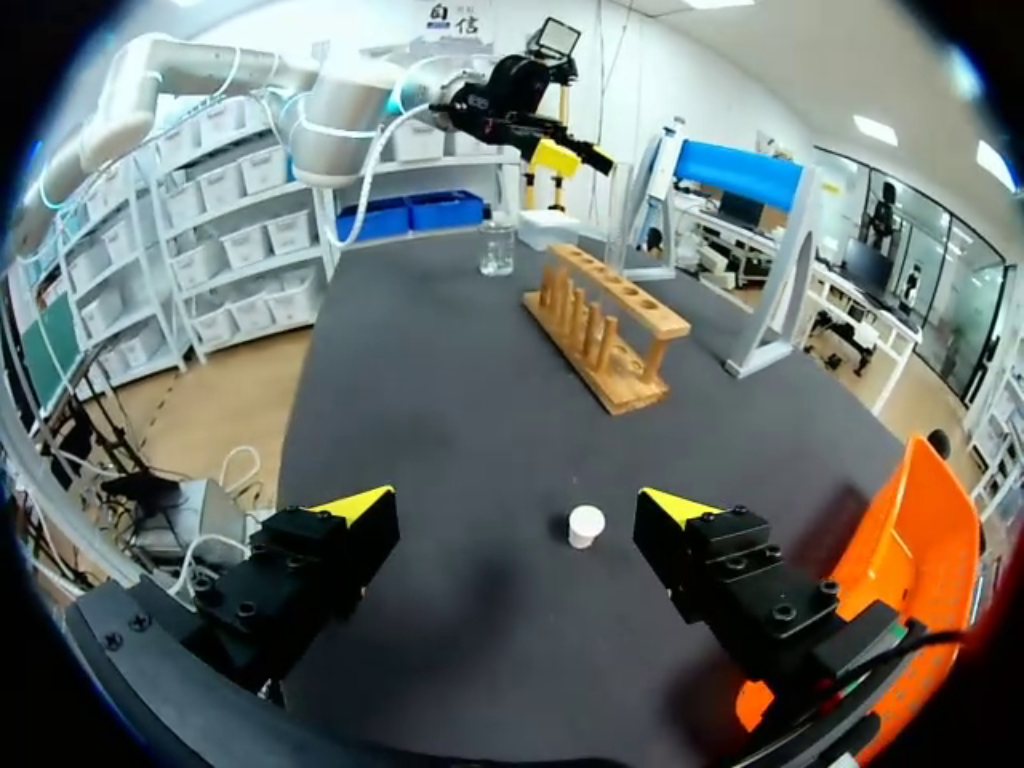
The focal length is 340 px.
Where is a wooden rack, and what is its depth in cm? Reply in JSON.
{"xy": [624, 380], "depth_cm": 31.5}
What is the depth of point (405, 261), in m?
0.628
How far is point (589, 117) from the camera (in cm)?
207.1
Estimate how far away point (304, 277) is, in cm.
176.6
